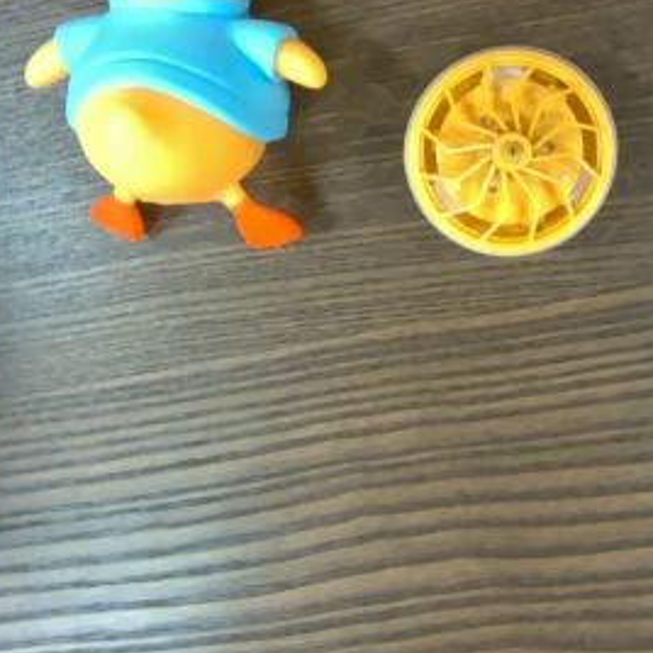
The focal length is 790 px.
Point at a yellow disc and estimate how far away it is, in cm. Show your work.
Pixel: (512, 132)
Edges: (436, 226), (586, 76)
Size in pixels = sqrt((586 - 436)^2 + (226 - 76)^2) = 212 px
Physical size: about 5.2 cm
Depth = focal length * physical size / size in pixels = 790 * 5.2 / 212 = 19.4 cm
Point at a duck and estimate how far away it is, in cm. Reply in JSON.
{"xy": [176, 69], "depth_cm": 18.5}
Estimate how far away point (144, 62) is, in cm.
18.3
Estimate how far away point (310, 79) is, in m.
0.199
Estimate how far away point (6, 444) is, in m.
0.254
